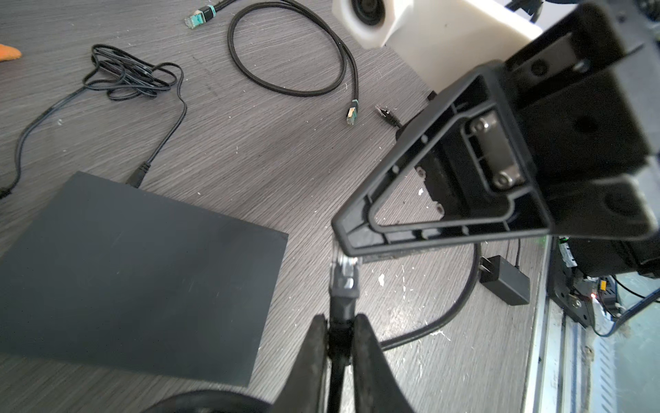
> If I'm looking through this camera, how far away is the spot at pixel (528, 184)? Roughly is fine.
8 centimetres
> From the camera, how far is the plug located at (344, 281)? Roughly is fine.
9 centimetres
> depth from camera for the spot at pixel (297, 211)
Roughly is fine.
24 centimetres
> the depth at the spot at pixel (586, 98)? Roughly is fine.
7 centimetres
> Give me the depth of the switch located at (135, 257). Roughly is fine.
16 centimetres
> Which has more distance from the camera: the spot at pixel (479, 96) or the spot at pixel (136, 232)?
the spot at pixel (136, 232)
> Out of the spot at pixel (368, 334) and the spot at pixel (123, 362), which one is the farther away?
the spot at pixel (123, 362)
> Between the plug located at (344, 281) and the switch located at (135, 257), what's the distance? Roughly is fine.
16 centimetres
